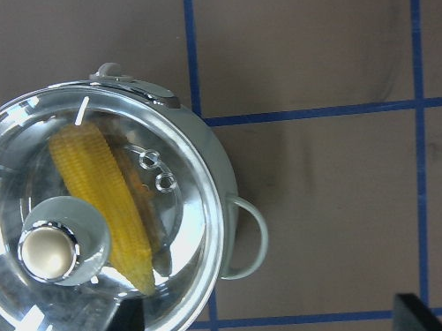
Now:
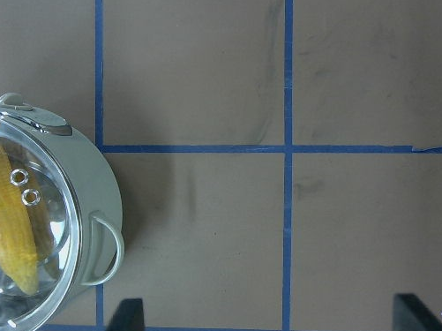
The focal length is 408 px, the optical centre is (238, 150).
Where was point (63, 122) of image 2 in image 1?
[170, 93]
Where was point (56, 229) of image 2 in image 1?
[165, 218]
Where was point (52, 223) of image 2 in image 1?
[162, 212]
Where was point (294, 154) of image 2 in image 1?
[426, 109]
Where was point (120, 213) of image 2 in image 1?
[237, 193]
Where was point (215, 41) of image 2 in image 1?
out of view
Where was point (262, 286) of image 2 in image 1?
[396, 262]
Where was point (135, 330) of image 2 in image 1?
on the gripper
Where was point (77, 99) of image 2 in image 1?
[167, 67]
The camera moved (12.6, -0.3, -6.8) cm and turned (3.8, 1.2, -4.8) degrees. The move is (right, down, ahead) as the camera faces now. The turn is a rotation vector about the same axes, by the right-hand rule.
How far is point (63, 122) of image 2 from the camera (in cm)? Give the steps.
Match in image 1: (170, 93)
Lens distortion: small
Without the rotation = (170, 93) rotated by (-3.8, -1.2, 4.8) degrees = (166, 114)
Shift in x = 166 - 63 = 103 px
Pixels from centre = 166 - 238 = -72 px
Depth = (focal length × move right - pixels from centre × move ahead) / shift = (408 × 12.6 - (-72) × (-6.8)) / 103 = (5140.8 - 489.6) / 103 = 4651.2 / 103 = 45.2 cm
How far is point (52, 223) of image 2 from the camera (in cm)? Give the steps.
Match in image 1: (162, 212)
Lens distortion: small
Without the rotation = (162, 212) rotated by (-3.8, -1.2, 4.8) degrees = (146, 233)
Shift in x = 146 - 52 = 94 px
Pixels from centre = 146 - 238 = -92 px
Depth = (focal length × move right - pixels from centre × move ahead) / shift = (408 × 12.6 - (-92) × (-6.8)) / 94 = (5140.8 - 625.6) / 94 = 4515.2 / 94 = 48.0 cm
